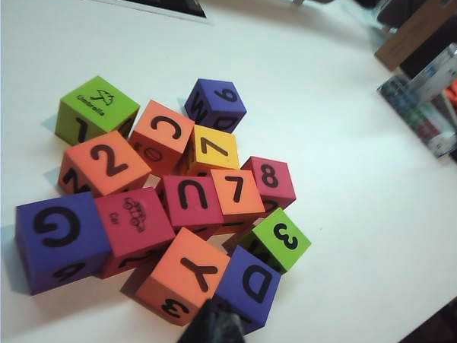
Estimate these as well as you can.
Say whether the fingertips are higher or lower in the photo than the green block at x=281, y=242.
lower
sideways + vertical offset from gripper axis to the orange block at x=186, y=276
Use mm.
41 mm to the left, then 120 mm down
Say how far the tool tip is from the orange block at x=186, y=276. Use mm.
183 mm
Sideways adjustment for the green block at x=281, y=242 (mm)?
38 mm to the right
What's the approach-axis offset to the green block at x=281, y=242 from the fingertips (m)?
0.197 m
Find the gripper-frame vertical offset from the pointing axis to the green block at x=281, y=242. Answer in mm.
140 mm down
